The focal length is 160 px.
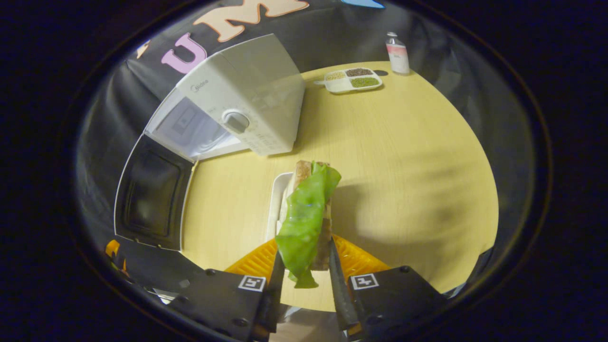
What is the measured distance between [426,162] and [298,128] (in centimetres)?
26.4

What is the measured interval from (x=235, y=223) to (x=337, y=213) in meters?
0.202

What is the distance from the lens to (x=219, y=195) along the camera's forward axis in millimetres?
331

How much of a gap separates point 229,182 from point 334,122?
0.926 ft

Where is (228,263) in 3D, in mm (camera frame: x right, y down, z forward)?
(-159, 210, 237)

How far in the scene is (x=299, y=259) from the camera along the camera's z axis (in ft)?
0.309

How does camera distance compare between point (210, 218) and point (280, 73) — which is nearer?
point (280, 73)

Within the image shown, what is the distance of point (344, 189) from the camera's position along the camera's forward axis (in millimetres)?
224

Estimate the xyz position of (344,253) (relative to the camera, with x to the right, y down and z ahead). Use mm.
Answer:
(31, 72, 105)

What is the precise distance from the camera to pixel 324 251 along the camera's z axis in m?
0.120

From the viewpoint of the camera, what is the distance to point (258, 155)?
30.3 cm

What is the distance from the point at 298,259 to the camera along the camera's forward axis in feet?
0.309

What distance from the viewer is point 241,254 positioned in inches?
9.36

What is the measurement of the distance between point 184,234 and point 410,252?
0.569 metres

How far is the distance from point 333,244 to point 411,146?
0.699 feet

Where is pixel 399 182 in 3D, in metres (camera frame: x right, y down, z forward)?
(0.138, 0.013, 0.194)

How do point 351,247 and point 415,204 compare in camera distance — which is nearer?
point 351,247

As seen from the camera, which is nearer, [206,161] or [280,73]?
[280,73]

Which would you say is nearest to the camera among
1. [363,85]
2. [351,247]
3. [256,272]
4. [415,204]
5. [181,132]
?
[256,272]

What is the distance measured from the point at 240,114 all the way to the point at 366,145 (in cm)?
20.6

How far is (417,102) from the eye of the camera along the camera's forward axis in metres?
0.231

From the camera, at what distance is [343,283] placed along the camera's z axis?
65mm

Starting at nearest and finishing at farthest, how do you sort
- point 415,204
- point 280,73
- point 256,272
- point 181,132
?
1. point 256,272
2. point 415,204
3. point 280,73
4. point 181,132
